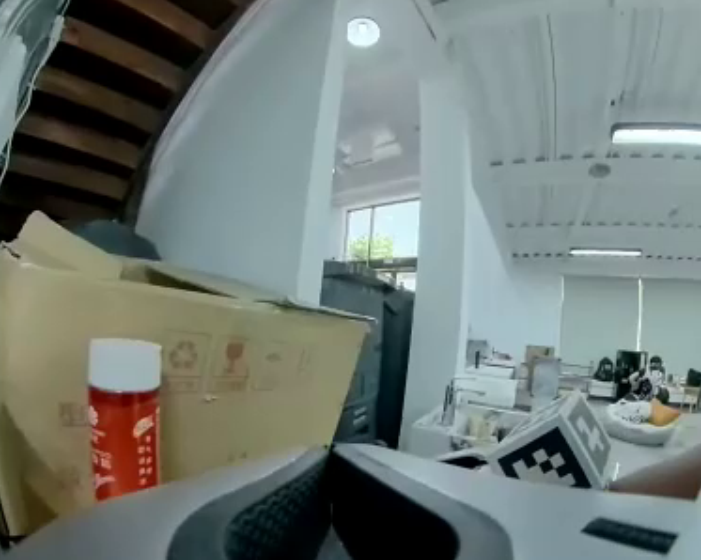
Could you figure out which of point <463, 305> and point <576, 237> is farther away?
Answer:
Between point <463, 305> and point <576, 237>, the one lying at greater depth is point <576, 237>.
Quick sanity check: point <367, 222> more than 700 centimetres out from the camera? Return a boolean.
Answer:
false
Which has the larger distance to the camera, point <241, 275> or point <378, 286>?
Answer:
Checking point <241, 275> against point <378, 286>, the farther from the camera turns out to be point <378, 286>.
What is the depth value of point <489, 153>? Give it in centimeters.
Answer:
The camera is separated from point <489, 153> by 283 centimetres.
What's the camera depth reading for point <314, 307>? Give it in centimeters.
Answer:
From the lens, point <314, 307> is about 40 centimetres away.
